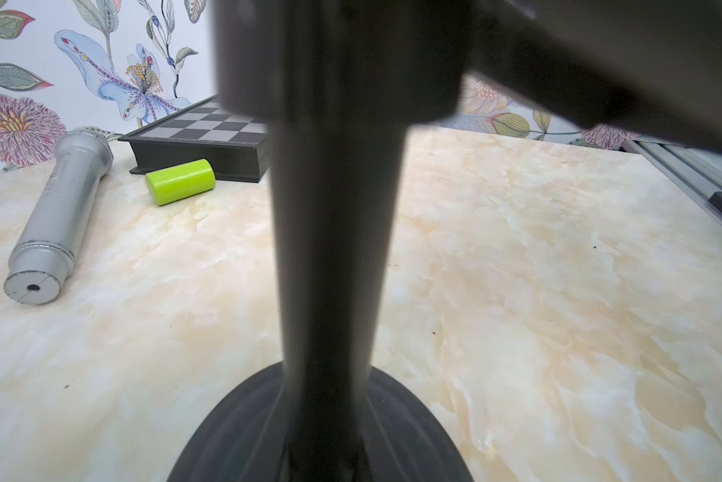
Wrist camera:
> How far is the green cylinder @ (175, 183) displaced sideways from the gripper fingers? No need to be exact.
With respect to the gripper tips, the lateral displacement of the green cylinder @ (175, 183) is 143 mm to the left.
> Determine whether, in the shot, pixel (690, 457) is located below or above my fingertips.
In the shot, pixel (690, 457) is below the fingertips.
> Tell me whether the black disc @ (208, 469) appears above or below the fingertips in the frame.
The black disc @ (208, 469) appears below the fingertips in the frame.
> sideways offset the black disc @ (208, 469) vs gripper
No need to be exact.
Seen from the wrist camera, the black disc @ (208, 469) is offset from the fingertips by 41 mm to the left.
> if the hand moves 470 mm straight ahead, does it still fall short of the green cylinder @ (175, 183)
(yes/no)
no
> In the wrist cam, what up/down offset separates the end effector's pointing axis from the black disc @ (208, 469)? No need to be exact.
Viewed through the wrist-mounted camera, the black disc @ (208, 469) is displaced vertically from the gripper's boresight by 25 mm down.
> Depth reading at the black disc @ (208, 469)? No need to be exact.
The camera depth at the black disc @ (208, 469) is 99 mm.
